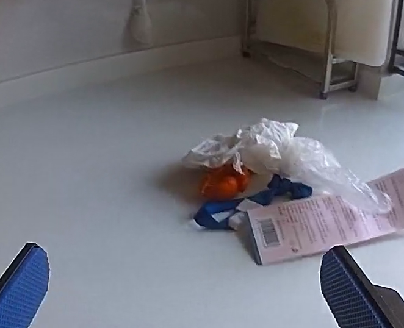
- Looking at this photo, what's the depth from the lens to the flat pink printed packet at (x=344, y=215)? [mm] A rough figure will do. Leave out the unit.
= 317
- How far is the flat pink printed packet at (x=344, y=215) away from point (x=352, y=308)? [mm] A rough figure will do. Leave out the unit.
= 244
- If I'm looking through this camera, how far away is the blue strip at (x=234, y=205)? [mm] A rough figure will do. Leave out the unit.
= 340
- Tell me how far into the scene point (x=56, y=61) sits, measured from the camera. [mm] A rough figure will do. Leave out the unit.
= 548
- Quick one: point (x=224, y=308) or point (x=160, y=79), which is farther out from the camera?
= point (x=160, y=79)
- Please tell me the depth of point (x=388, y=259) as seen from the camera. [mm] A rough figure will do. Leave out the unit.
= 289
